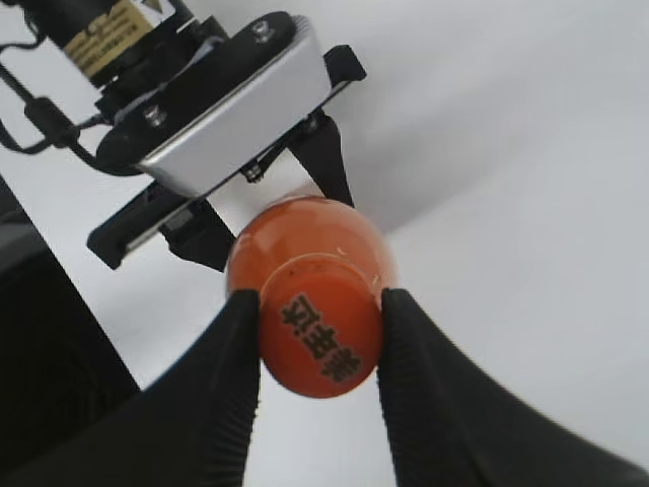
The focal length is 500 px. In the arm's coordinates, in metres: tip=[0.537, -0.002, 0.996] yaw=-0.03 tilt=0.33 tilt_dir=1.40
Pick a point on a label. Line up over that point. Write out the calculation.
Label: at (118, 29)
Spot straight below the gripper: (322, 329)
Gap right in the image ≈ -0.076 m
Gap up in the image ≈ 0.095 m
Image right, in the arm's axes = (cos(yaw), sin(yaw)) = (cos(-0.03), sin(-0.03)) = (1.000, -0.030)
Image up, in the arm's axes = (-sin(yaw), cos(yaw)) = (0.030, 1.000)
Move = gap right × image right + gap up × image up = -0.076 × (1.000, -0.030) + 0.095 × (0.030, 1.000) = (-0.073, 0.097) m
Goal = tip + move = (0.537, -0.002) + (-0.073, 0.097) = (0.464, 0.095) m
Length of the move = √((-0.073)² + 0.097²) = 0.121 m
Already lined up (within 0.02 m)? 0.121 ≥ 0.02, so no
